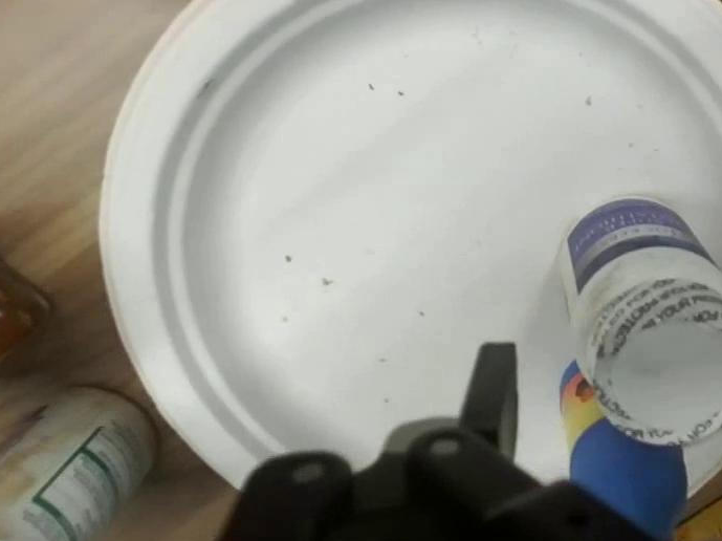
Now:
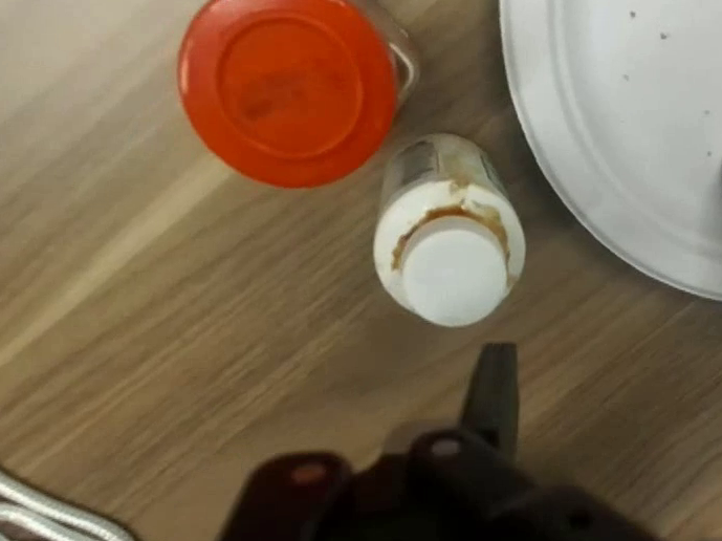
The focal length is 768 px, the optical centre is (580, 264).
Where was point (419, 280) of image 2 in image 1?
out of view
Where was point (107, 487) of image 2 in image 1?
out of view
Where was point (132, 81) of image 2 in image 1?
out of view
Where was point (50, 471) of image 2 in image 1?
out of view
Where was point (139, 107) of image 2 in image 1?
out of view
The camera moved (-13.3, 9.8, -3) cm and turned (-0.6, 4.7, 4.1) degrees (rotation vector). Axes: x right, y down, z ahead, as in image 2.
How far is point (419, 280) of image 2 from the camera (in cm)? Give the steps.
In image 1: out of view, so can't triangulate
Estimated depth ≈ 19.1 cm
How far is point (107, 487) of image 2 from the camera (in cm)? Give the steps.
In image 1: out of view, so can't triangulate
Estimated depth ≈ 29.5 cm
